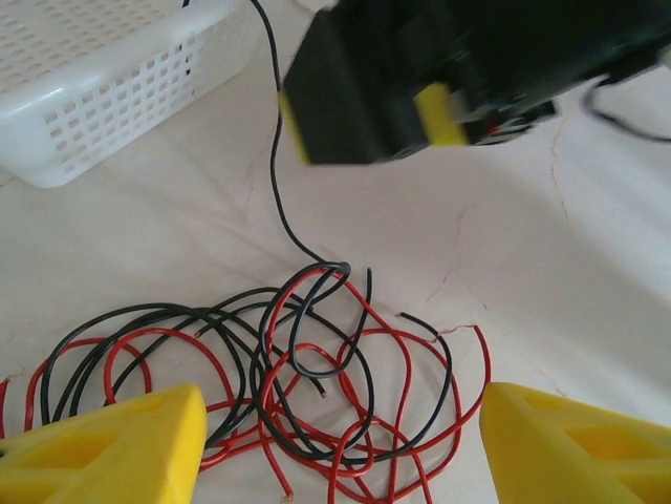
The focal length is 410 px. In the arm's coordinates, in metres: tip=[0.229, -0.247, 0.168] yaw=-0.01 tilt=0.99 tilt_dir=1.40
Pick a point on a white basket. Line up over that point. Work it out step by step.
White basket: pixel (96, 70)
Where the gripper would land: (281, 452)
Error right in the picture ~ -0.104 m
Error up in the picture ~ 0.152 m
Picture right, in the arm's axes = (cos(yaw), sin(yaw)) = (cos(-0.01), sin(-0.01)) = (1.000, -0.010)
Picture up, in the arm's axes = (-sin(yaw), cos(yaw)) = (0.010, 1.000)
Move = error right * picture right + error up * picture up = -0.104 * (1.000, -0.010) + 0.152 * (0.010, 1.000) = (-0.102, 0.153) m
New position = tip + move = (0.229, -0.247) + (-0.102, 0.153) = (0.127, -0.094) m
Distance to move = sqrt((-0.102)**2 + 0.153**2) = 0.184 m
Lined up before the move (within 0.02 m)? 0.184 >= 0.02, so no
